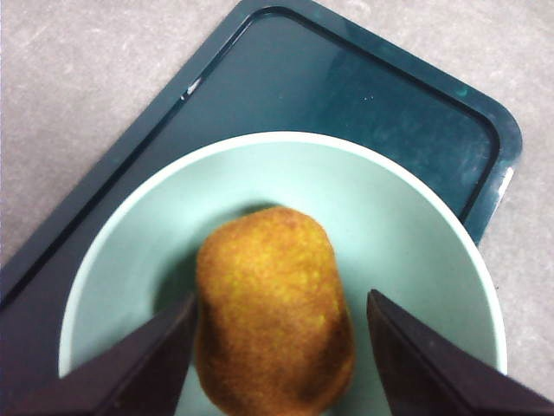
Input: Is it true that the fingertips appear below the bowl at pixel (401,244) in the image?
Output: yes
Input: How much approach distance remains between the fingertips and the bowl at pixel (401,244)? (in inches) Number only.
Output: 0.8
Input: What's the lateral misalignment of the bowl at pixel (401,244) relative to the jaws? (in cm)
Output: 4.0 right
